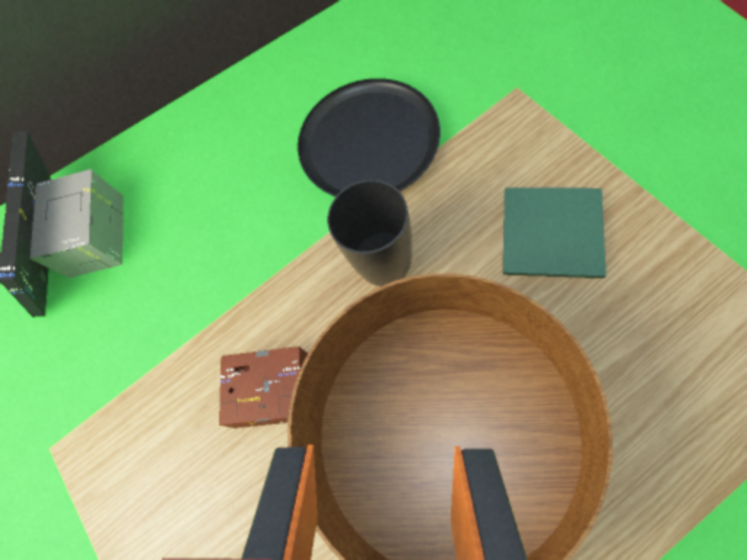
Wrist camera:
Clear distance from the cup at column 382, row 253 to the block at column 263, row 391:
7.2 cm
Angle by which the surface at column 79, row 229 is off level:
0 degrees
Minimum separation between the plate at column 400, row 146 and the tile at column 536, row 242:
6.6 cm
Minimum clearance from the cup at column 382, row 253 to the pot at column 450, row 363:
2.3 cm
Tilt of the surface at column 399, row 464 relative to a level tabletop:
0 degrees
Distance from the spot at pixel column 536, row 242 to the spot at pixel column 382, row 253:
13.6 cm
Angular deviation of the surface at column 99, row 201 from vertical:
0 degrees
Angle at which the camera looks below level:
67 degrees
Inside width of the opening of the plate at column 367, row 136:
12.8 cm
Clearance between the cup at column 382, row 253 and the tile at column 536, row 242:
7.2 cm
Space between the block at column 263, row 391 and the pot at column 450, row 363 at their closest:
0.7 cm
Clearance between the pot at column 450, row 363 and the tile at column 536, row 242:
3.6 cm
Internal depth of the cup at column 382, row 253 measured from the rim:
7.4 cm
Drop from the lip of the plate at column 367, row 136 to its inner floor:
0.7 cm
